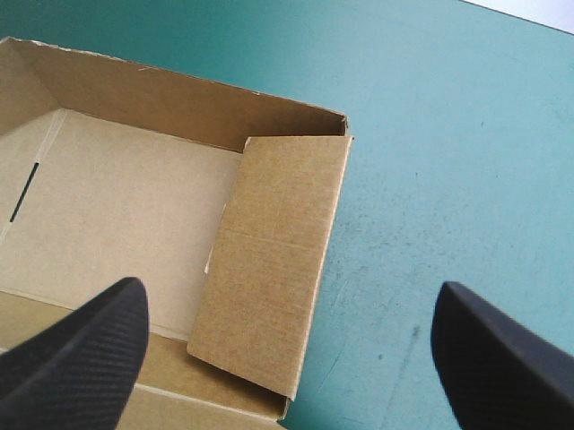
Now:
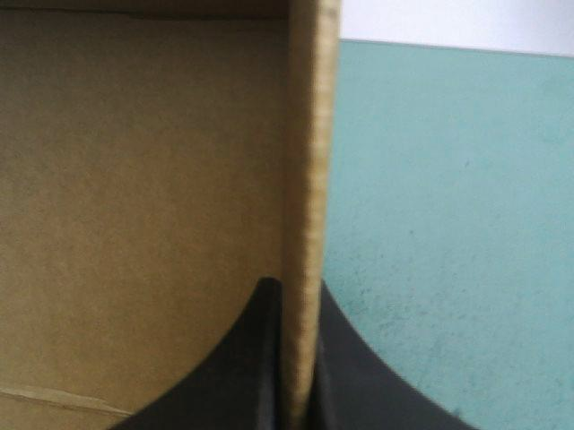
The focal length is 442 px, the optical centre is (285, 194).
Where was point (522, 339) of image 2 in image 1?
[489, 278]
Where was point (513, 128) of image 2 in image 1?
[527, 96]
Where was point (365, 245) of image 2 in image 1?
[370, 173]
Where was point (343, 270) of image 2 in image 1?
[346, 192]
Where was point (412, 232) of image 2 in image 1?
[414, 170]
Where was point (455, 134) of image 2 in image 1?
[473, 91]
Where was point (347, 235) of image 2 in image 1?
[355, 162]
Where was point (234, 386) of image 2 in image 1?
on the gripper
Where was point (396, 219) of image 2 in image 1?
[403, 156]
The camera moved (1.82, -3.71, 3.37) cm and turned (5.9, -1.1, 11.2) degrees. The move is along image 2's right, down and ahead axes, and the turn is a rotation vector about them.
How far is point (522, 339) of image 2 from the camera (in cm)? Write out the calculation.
Same point in image 1: (489, 278)
Lens distortion: small
Without the rotation = (489, 278) rotated by (-5.9, 1.1, -11.2) degrees = (521, 283)
Shift in y = 283 − 339 = -56 px
Pixels from centre = 283 − 194 = 89 px
Depth = (focal length × move down − pixels from centre × move ahead) / shift = (442 × (-3.71) − 89 × 3.37) / (-56) = (-1639.82 − 299.93) / (-56) = -1939.75 / (-56) = 34.6 cm
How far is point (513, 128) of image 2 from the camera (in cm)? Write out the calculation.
Same point in image 1: (527, 96)
Lens distortion: small
Without the rotation = (527, 96) rotated by (-5.9, 1.1, -11.2) degrees = (513, 97)
Shift in y = 97 − 128 = -31 px
Pixels from centre = 97 − 194 = -97 px
Depth = (focal length × move down − pixels from centre × move ahead) / shift = (442 × (-3.71) − (-97) × 3.37) / (-31) = (-1639.82 − (-326.89)) / (-31) = -1312.93 / (-31) = 42.4 cm
